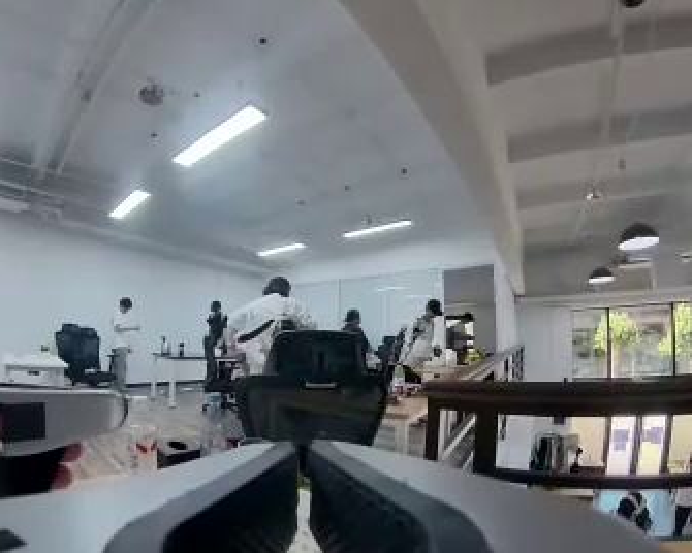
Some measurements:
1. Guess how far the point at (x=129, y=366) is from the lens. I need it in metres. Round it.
4.6 m
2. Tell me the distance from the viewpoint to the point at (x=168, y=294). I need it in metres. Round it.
5.4 m
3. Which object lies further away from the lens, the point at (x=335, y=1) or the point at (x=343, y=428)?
the point at (x=335, y=1)
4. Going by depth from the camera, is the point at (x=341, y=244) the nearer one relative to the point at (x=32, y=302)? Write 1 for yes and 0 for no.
0
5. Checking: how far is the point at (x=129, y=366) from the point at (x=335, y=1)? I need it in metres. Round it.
5.9 m
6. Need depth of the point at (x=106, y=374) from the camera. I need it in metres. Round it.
4.1 m
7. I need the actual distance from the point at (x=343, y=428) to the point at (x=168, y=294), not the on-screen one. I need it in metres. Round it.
5.6 m
